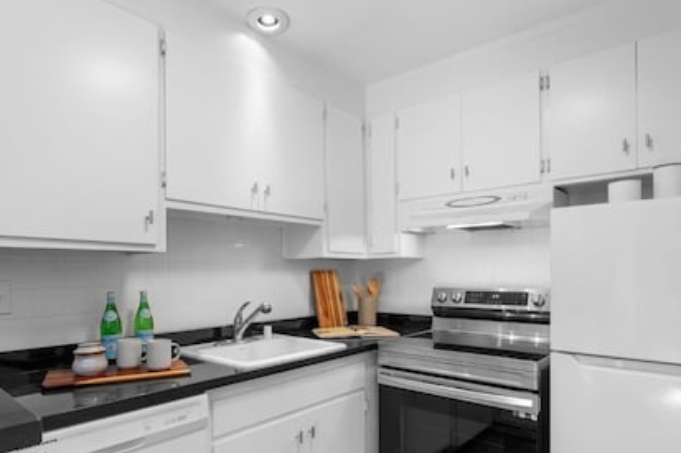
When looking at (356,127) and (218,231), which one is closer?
(218,231)

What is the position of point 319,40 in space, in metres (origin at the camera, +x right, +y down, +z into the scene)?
(-0.11, -0.92, 2.44)

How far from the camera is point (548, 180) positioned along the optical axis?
220 centimetres

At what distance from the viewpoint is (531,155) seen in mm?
2265

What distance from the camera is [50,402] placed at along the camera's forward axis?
122 centimetres

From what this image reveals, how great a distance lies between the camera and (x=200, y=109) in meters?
1.99

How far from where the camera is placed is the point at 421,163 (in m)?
2.66

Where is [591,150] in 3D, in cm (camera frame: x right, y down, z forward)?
(110, -32, 210)

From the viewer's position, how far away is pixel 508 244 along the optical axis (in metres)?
2.54

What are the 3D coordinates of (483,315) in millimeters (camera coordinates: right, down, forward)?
(739, 470, 2365)

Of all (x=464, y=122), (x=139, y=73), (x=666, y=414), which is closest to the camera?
(x=666, y=414)

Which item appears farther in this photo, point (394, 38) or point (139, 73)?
point (394, 38)

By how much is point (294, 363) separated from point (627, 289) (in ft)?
4.06

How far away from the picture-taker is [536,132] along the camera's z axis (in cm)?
227

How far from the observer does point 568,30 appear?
7.40 ft

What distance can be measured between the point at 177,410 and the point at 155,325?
74 cm

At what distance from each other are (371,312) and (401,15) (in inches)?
64.5

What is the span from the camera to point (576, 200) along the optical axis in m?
2.39

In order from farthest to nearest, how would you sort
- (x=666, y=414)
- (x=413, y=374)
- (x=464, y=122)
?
(x=464, y=122)
(x=413, y=374)
(x=666, y=414)

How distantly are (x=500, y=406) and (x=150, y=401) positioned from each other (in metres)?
1.32

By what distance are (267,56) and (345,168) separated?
0.74 meters

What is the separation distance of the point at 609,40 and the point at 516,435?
5.71 ft

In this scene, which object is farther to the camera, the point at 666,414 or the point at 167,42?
the point at 167,42
